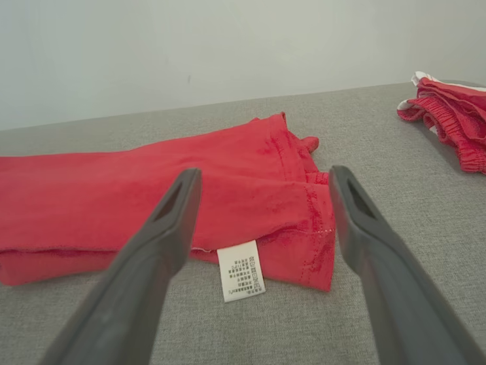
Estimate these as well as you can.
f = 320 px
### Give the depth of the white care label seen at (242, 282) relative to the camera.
20cm

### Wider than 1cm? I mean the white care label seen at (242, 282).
yes

